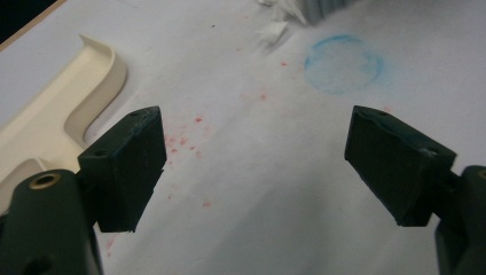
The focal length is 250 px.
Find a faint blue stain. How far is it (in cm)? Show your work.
Position in the image: (343, 65)
Edge pixels: (305, 64), (382, 64)
Span in the image = 382 − 305 = 77 px
Actual span ≈ 4.5 cm
Distance = focal length × actual span ÷ span in the image = 250 × 4.5 ÷ 77 = 14.6 cm
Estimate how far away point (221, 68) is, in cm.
18.7
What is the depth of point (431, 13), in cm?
15.5
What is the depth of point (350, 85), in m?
0.148
